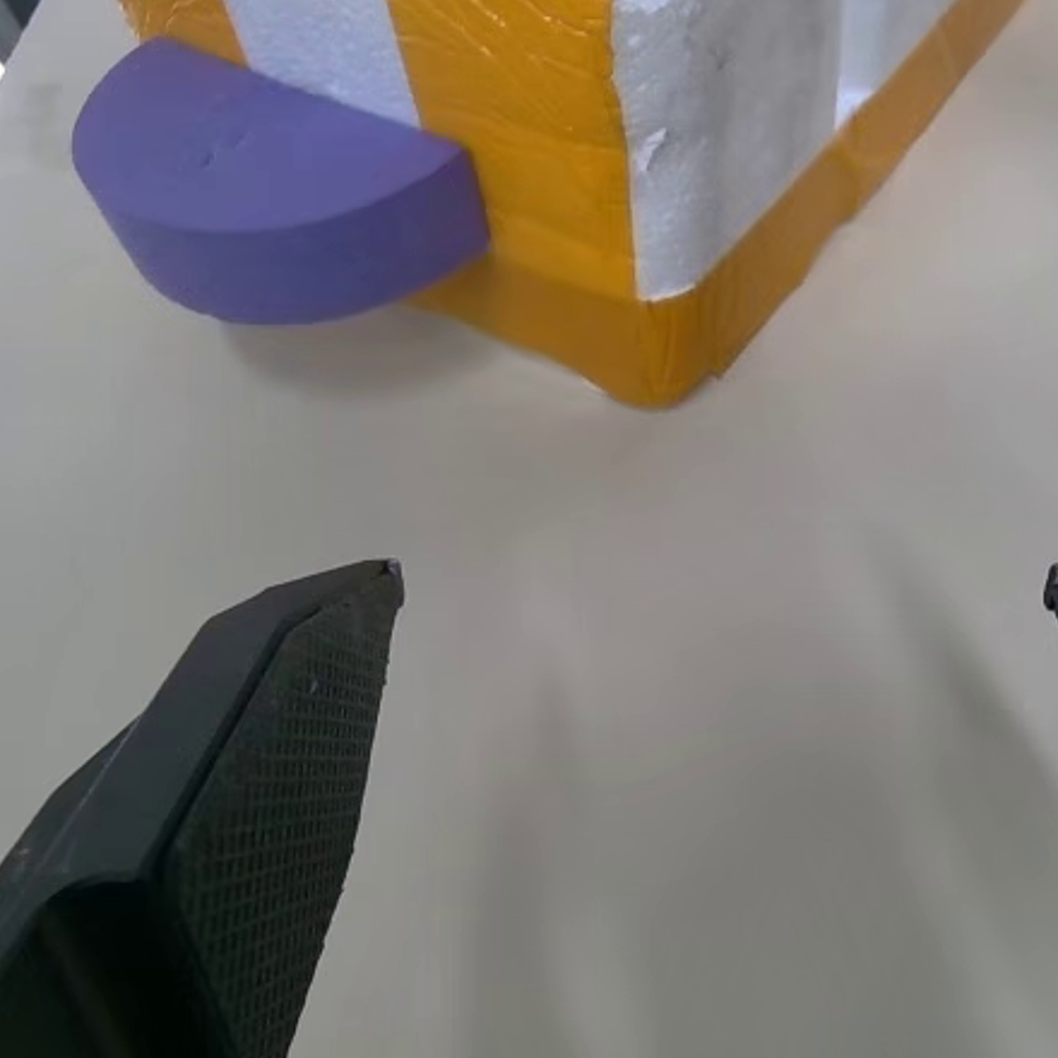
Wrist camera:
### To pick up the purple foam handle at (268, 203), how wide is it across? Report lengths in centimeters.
5.2 centimeters

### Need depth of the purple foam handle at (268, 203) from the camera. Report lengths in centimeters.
18.9 centimeters

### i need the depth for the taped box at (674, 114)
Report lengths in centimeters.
17.8 centimeters

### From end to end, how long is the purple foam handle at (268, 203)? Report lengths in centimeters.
9.0 centimeters

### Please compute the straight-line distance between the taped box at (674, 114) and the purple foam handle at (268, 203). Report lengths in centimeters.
8.3 centimeters

